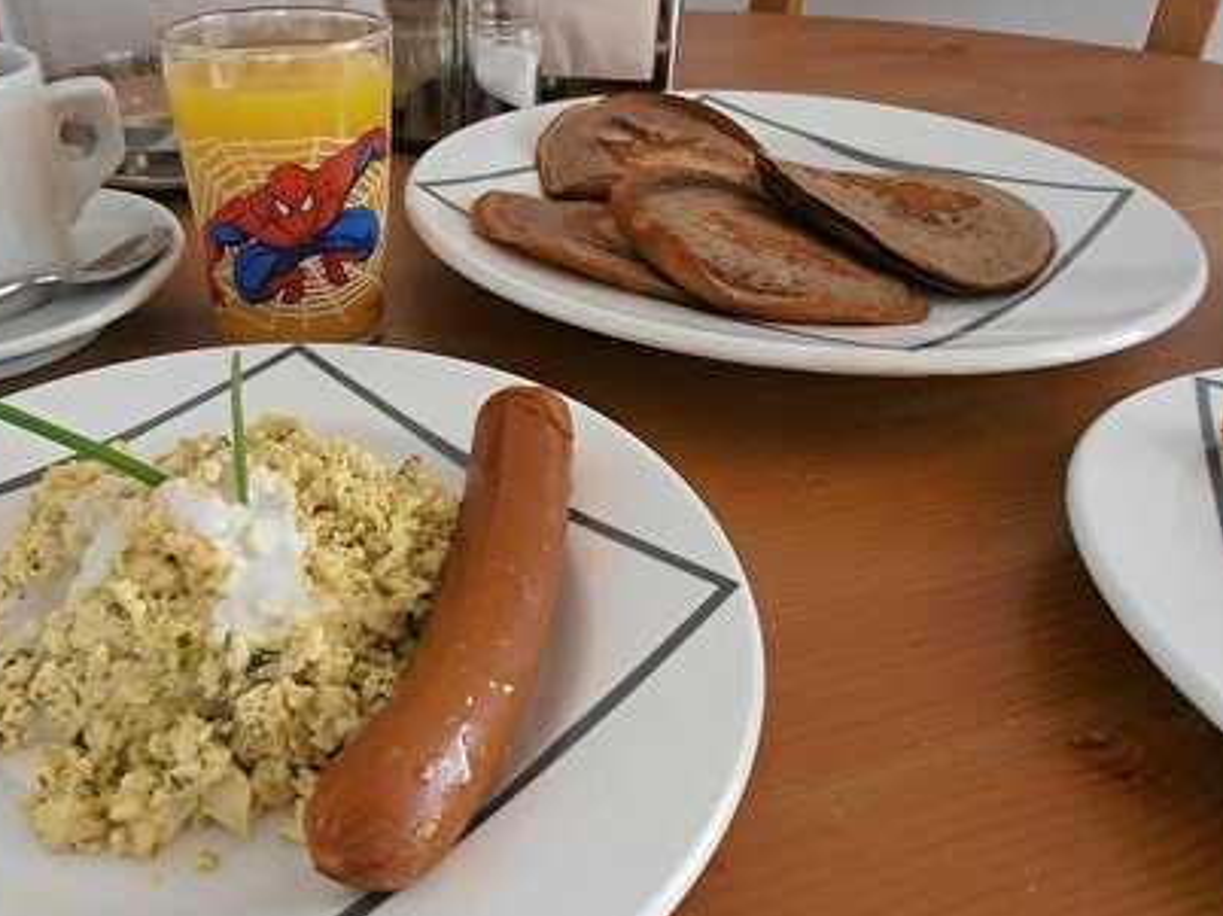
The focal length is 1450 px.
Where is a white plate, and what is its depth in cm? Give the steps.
Location: (975, 336)
Edges: (409, 214), (1200, 269)
Span in the image = sqrt((1200 - 409)^2 + (269 - 214)^2) = 793 px
Physical span ≈ 25.9 cm
Distance = focal length * physical span / span in the image = 1450 * 25.9 / 793 = 47.4 cm
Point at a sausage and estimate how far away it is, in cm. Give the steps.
Location: (457, 661)
Edges: (366, 887), (561, 400)
Span in the image = sqrt((561 - 366)^2 + (887 - 400)^2) = 525 px
Physical span ≈ 11.1 cm
Distance = focal length * physical span / span in the image = 1450 * 11.1 / 525 = 30.7 cm
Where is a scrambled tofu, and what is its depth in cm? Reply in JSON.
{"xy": [168, 655], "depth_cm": 32.8}
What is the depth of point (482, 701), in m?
0.30
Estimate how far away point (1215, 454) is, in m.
0.38
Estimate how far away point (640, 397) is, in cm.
45.4
